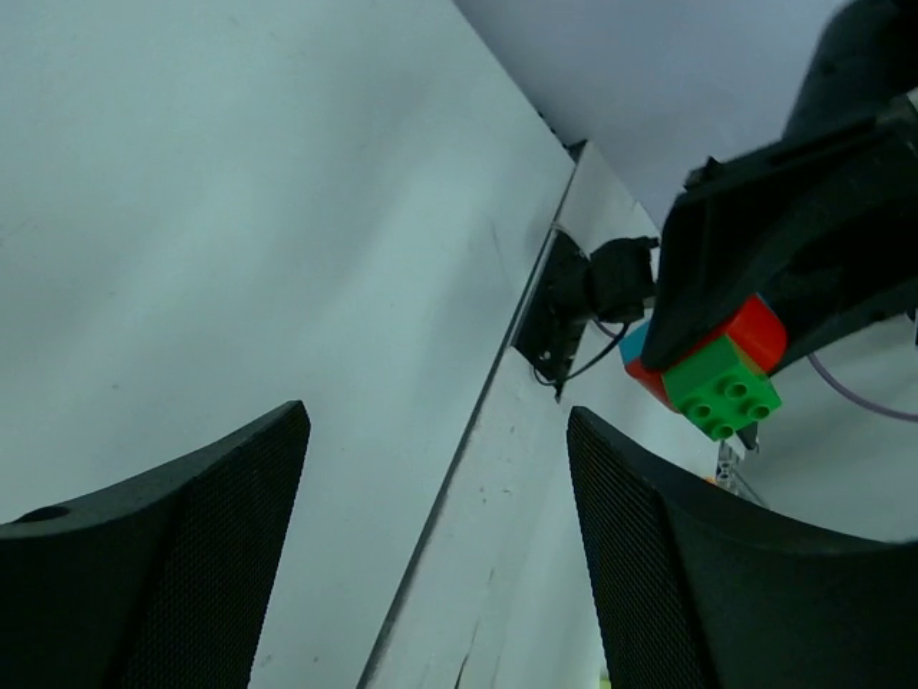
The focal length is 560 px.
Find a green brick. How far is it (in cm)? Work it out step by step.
Pixel: (719, 388)
Endpoints: (696, 353), (744, 427)
Size in pixels = √((744 - 696)² + (427 - 353)²) = 88 px
Real size ≈ 3.6 cm
Distance = focal length × real size / size in pixels = 560 × 3.6 / 88 = 22.9 cm
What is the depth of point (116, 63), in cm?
41.1
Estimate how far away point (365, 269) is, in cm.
52.7
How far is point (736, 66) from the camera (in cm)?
67.3
